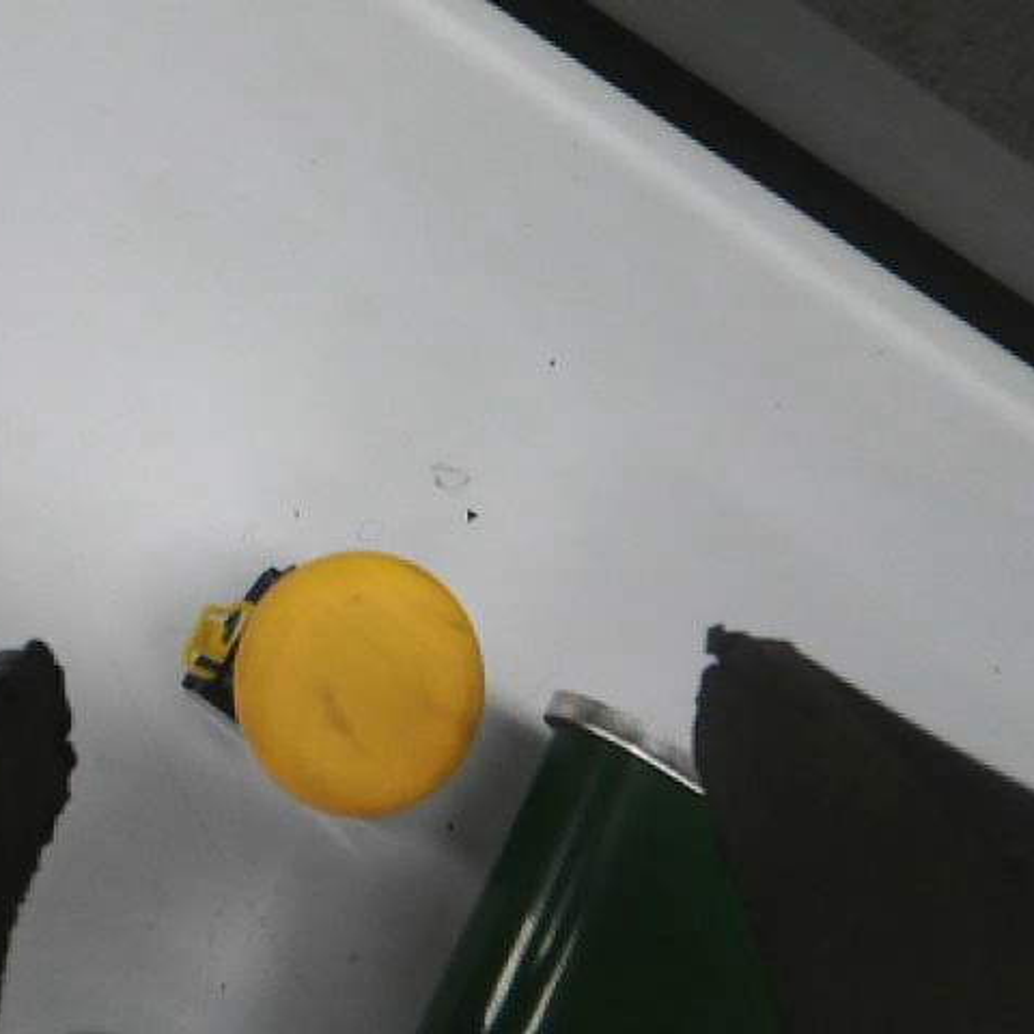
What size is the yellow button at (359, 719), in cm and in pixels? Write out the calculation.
Real span ≈ 3.9 cm
Endpoints: (359, 552), (359, 815)
Span in the image = 815 − 552 = 263 px
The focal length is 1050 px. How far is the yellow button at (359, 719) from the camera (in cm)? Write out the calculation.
Distance from the camera = focal length × real span ÷ span in the image = 1050 × 3.9 ÷ 263 = 15.6 cm
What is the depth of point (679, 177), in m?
0.286
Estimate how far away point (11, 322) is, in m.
0.232
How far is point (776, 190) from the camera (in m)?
0.294
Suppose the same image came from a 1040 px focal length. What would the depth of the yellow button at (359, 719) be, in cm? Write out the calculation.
Distance from the camera = focal length × real span ÷ span in the image = 1040 × 3.9 ÷ 263 = 15.4 cm
